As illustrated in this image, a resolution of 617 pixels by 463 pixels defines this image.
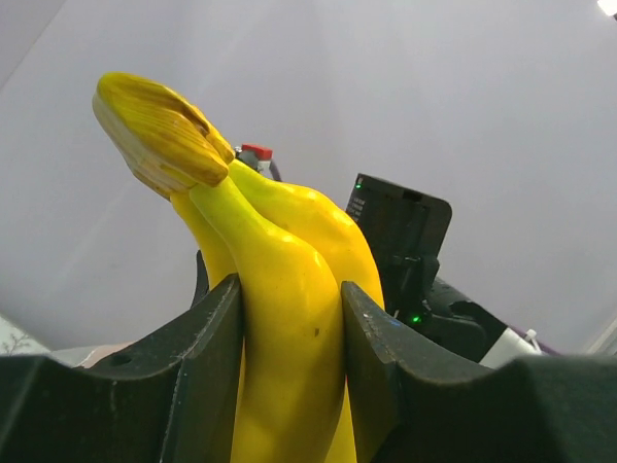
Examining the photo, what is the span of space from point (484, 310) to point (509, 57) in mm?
528

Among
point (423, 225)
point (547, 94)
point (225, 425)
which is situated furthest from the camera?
point (547, 94)

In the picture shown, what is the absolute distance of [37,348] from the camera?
593 mm

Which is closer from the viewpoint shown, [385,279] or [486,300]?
[385,279]

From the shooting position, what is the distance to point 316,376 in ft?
0.392

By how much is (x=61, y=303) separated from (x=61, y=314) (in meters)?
0.019

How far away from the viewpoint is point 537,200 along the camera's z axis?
68.5cm

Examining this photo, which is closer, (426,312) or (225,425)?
(225,425)

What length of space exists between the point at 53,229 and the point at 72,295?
112mm

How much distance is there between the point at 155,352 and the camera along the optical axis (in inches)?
3.08

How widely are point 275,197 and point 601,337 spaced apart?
803mm

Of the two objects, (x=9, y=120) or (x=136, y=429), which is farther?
(x=9, y=120)

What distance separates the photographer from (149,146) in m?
0.118

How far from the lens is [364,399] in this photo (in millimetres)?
96

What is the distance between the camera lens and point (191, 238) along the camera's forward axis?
2.147 ft

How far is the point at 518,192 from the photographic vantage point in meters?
0.682

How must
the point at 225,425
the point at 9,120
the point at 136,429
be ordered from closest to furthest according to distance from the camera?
the point at 136,429 → the point at 225,425 → the point at 9,120

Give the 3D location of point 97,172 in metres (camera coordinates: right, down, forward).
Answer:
(-0.340, -0.096, 0.639)

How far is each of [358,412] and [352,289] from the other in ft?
0.124

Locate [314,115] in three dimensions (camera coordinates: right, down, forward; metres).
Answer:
(0.010, -0.186, 0.653)

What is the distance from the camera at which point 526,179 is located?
0.681 m

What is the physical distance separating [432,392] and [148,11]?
733 millimetres

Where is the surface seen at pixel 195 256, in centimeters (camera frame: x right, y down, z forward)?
(-18.6, 4.1, 65.8)
